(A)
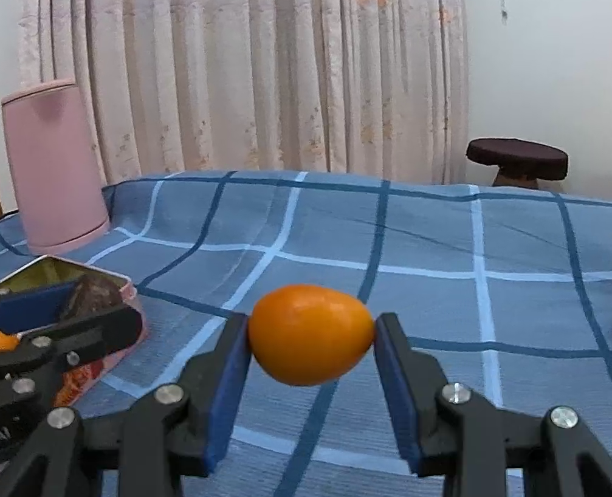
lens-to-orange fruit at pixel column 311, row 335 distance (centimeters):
10.9
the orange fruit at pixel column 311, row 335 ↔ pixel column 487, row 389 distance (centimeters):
15.8
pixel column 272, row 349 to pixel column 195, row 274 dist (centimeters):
27.9
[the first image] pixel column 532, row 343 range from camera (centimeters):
23.4
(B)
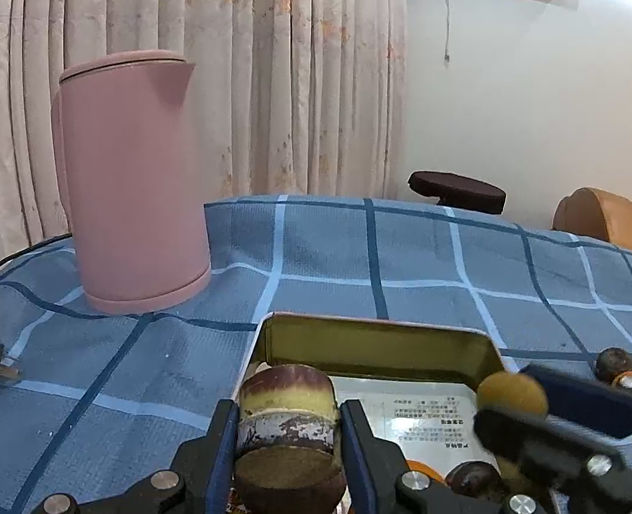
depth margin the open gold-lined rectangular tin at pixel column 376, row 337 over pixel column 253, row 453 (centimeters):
13.6
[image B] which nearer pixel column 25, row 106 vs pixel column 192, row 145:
pixel column 192, row 145
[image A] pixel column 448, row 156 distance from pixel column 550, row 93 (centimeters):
84.8
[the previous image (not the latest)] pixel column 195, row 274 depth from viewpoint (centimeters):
37.0
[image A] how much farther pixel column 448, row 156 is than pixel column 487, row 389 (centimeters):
208.9
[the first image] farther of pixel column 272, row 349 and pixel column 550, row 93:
pixel column 550, row 93
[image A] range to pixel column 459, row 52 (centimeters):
204.1
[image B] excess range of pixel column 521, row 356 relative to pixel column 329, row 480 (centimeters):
16.9
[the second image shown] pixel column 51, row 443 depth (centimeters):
15.3
